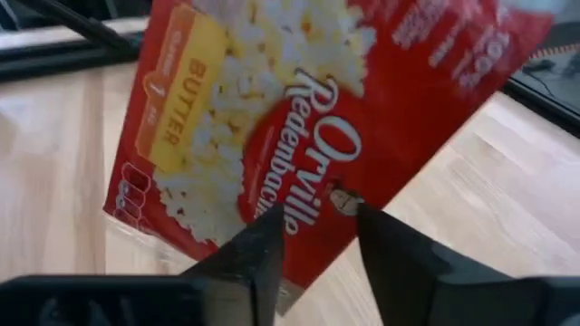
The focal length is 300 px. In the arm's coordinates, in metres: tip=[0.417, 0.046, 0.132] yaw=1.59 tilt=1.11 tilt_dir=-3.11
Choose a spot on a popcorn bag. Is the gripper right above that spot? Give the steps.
Popcorn bag: at (303, 96)
Going straight down, the gripper lands at: (319, 218)
Gap right in the image ~ -0.007 m
Gap up in the image ~ 0.024 m
Image right, in the arm's axes = (cos(yaw), sin(yaw)) = (cos(1.59), sin(1.59)) = (-0.019, 1.000)
Image up, in the arm's axes = (-sin(yaw), cos(yaw)) = (-1.000, -0.019)
Move = gap right * image right + gap up * image up = -0.007 * (-0.019, 1.000) + 0.024 * (-1.000, -0.019) = (-0.024, -0.007) m
New position = tip + move = (0.417, 0.046) + (-0.024, -0.007) = (0.393, 0.039) m
Distance to move = sqrt((-0.024)**2 + (-0.007)**2) = 0.025 m
Lined up (within 0.02 m)? 0.025 >= 0.02, so no
